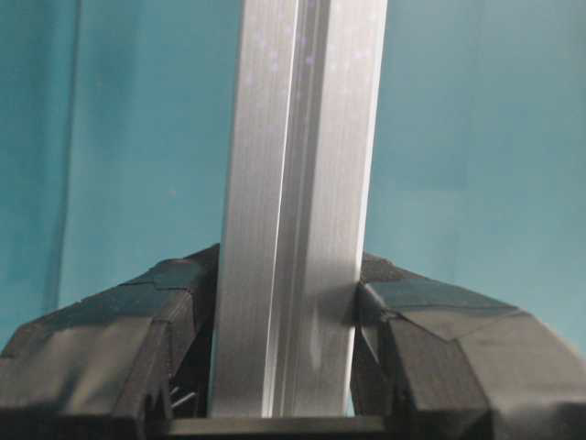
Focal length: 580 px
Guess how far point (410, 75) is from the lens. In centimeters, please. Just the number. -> 51.9
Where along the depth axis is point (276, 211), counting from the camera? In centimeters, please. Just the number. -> 11.9
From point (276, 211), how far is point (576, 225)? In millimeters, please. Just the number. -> 490
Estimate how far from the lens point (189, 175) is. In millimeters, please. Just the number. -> 511
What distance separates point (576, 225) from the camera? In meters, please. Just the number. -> 0.528
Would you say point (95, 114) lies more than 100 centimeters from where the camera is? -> no
